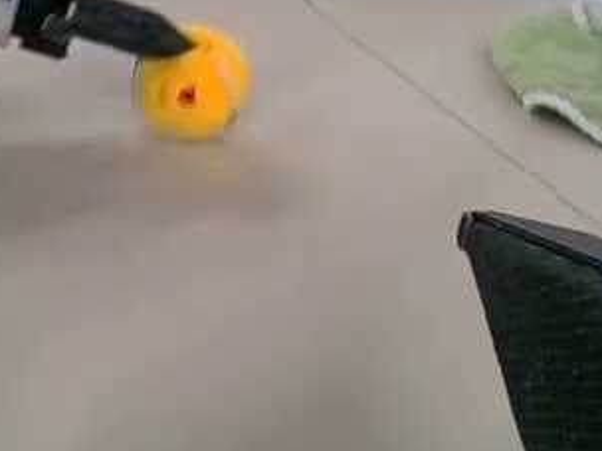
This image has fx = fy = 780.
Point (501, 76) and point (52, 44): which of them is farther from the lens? point (501, 76)
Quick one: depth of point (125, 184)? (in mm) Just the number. 418
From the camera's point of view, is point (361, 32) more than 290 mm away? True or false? True
